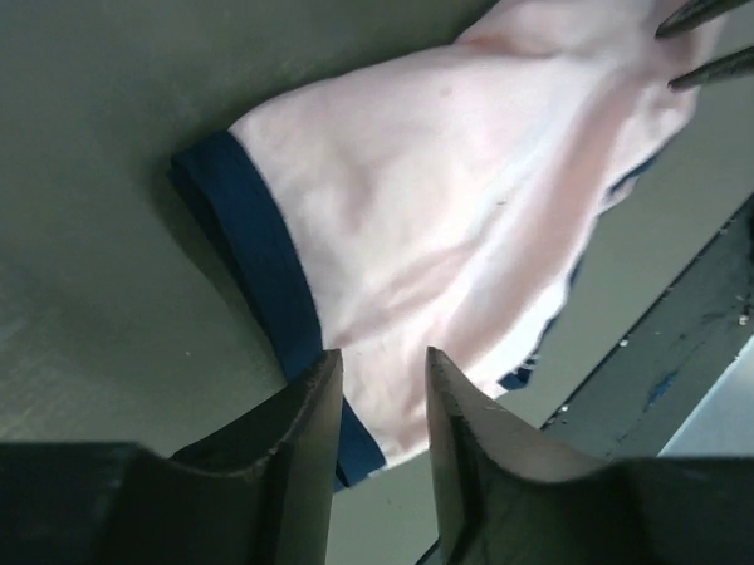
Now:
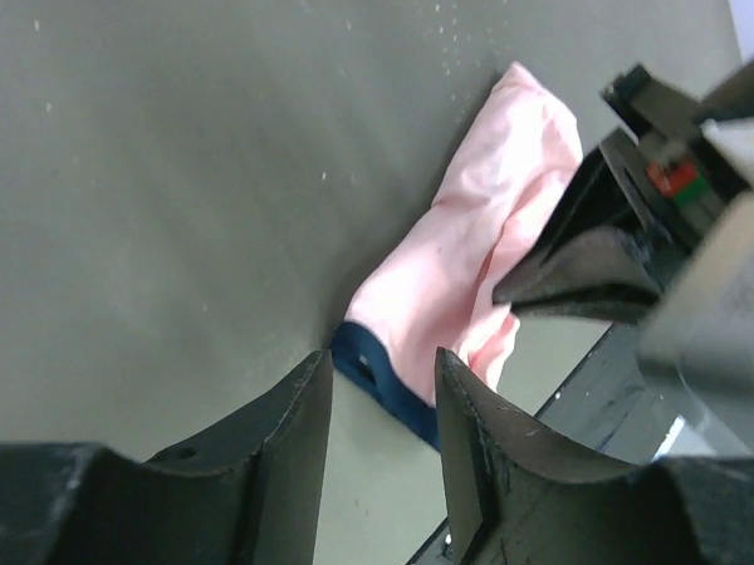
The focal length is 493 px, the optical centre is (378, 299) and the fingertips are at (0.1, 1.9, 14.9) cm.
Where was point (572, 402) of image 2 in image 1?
[638, 346]
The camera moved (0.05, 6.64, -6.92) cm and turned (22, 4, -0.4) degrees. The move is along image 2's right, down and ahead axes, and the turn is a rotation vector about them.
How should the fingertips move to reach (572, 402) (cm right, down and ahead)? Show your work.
Match in image 1: (638, 346)
Lens distortion: small
With the camera's turn undone = (638, 346) rotated by (-22, -4, 0.4) degrees = (622, 551)
Parallax in y = 551 - 402 = 149 px
Pixels from centre = 551 - 299 = 252 px
Depth = (focal length * move down - pixels from centre * move ahead) / parallax = (493 * 6.64 - 252 * (-6.92)) / 149 = (3273.52 - (-1743.84)) / 149 = 5017.36 / 149 = 33.7 cm
Right of the camera = (x - centre x) * depth / focal length = (572 - 378) * 33.7 / 493 = 13.3 cm
Down from the camera = (y - centre y) * depth / focal length = (402 - 299) * 33.7 / 493 = 7.0 cm
Offset = (right, down, depth) - fingertips = (13.3, 7.0, 33.7) - (0.1, 1.9, 14.9) = (13.2, 5.1, 18.8) cm
Between the fingers? no
